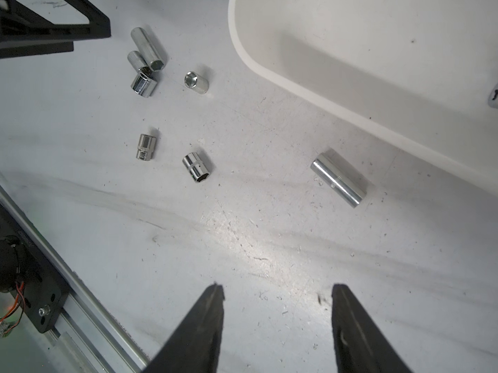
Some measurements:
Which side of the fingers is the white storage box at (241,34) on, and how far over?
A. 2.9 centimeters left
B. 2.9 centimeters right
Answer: A.
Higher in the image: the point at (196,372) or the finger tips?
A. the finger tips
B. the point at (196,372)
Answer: A.
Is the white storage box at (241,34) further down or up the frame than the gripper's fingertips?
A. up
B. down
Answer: A.
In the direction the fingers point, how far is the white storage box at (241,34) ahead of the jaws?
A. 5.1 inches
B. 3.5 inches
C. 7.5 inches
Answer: A.
